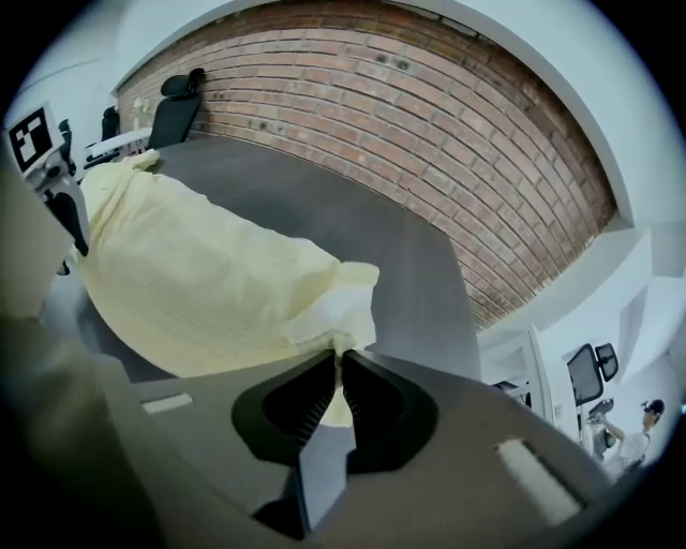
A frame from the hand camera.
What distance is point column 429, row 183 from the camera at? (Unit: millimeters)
Close to 478mm.
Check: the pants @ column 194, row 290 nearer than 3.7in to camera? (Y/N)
N.
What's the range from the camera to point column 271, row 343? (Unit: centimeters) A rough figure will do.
Roughly 14cm.
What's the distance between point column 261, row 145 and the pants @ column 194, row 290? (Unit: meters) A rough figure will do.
They're about 0.74m apart.
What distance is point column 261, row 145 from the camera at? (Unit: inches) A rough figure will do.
About 22in from the camera.
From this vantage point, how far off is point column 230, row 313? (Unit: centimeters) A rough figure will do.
It's roughly 14cm from the lens.
